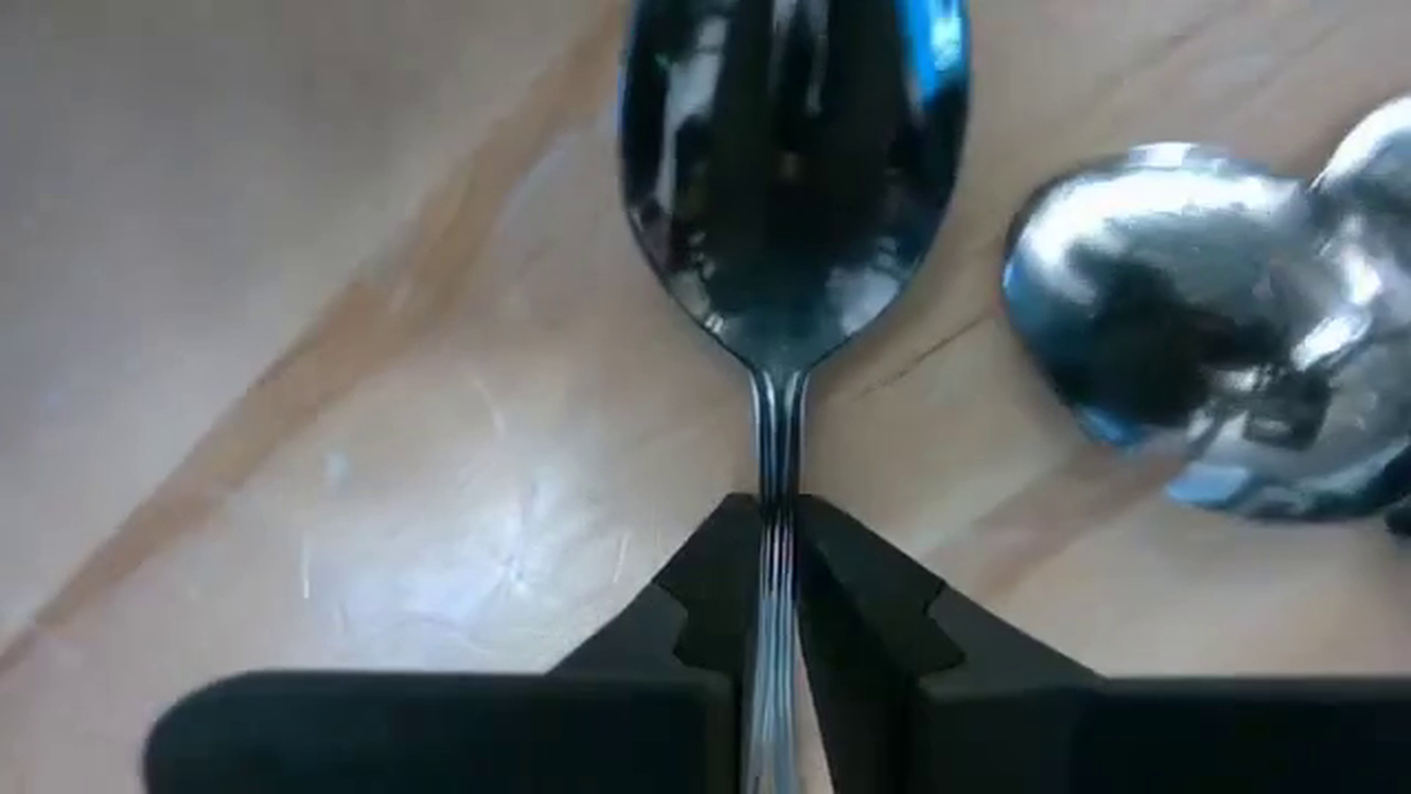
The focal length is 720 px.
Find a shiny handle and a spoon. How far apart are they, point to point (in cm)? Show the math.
Shiny handle: pixel (785, 409), depth ≈ 9.9 cm
Spoon: pixel (1207, 274), depth ≈ 9.0 cm
Difference across the image ≈ 5.5 cm
Depth difference = 9.9 - 9.0 = 0.9 cm
Distance = sqrt(difference across the image^2 + depth difference^2) = sqrt(5.5^2 + 0.9^2) = 5.6 cm
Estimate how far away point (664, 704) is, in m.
0.034
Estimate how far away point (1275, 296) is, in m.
0.090
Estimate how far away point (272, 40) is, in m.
0.088
